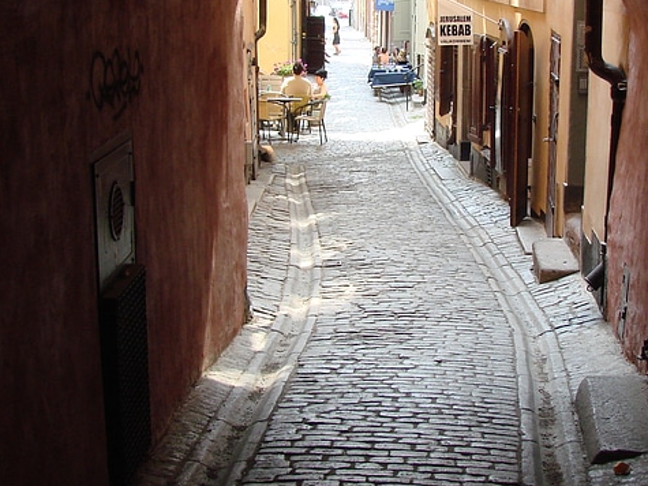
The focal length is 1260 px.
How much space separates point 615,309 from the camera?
1050 cm

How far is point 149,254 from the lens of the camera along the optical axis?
27.0 feet

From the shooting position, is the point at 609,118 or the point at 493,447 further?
the point at 609,118

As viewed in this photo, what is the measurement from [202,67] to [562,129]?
5.82m

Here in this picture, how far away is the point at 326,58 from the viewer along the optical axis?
44015 mm

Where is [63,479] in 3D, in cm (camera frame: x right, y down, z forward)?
(-126, 114, 628)

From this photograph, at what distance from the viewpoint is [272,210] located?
696 inches

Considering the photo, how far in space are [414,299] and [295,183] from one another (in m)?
8.05

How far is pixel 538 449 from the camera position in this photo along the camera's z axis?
839 cm

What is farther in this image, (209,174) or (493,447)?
(209,174)

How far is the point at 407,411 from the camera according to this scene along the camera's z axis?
9139 millimetres

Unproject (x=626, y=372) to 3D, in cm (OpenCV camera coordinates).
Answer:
(228, 97, 941)

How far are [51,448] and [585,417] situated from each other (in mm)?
3961

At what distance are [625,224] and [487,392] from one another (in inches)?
71.8

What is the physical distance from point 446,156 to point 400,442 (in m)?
15.2

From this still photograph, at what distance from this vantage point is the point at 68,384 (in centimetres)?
647

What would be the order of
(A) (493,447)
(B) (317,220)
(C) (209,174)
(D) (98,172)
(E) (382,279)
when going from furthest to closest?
(B) (317,220) > (E) (382,279) > (C) (209,174) > (A) (493,447) > (D) (98,172)

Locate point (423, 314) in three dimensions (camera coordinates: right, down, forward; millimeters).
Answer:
(953, 682, 12034)

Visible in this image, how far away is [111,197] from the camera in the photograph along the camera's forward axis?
7.23 metres

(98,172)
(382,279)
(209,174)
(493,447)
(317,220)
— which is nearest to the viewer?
(98,172)

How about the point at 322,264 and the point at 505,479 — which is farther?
the point at 322,264

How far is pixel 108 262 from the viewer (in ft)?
23.7

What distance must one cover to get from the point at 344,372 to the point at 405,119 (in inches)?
820
